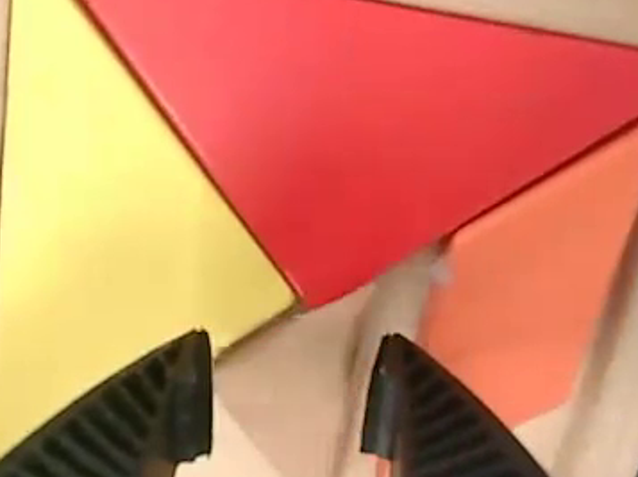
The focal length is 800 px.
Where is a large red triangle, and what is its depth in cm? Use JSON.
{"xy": [358, 125], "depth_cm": 12.6}
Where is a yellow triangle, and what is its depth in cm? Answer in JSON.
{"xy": [124, 251], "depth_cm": 13.6}
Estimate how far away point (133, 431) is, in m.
0.10
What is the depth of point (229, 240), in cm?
13.4
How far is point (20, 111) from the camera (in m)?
0.13
